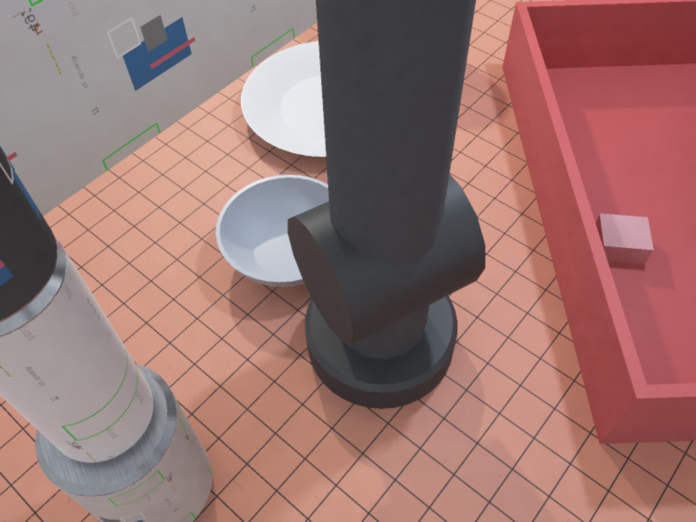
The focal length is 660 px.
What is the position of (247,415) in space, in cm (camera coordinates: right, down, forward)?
(-7.1, 10.9, 46.2)

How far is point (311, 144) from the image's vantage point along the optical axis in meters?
0.602

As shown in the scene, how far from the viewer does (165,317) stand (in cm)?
51.0

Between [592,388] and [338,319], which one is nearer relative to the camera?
[338,319]

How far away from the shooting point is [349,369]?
44.3cm

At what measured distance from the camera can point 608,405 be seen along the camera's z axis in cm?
42.7

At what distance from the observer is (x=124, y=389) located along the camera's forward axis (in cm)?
30.5

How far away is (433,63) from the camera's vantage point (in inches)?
9.97

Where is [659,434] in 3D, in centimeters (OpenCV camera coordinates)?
(20.6, 11.5, 43.4)

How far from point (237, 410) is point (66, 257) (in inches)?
9.57

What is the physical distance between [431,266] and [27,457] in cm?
30.7

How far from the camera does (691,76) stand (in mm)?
659

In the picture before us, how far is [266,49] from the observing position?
94.4cm

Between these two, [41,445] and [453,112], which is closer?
[453,112]

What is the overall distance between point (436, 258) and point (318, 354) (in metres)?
0.127

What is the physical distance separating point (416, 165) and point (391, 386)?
18.8 centimetres

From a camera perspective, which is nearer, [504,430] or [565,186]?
[504,430]
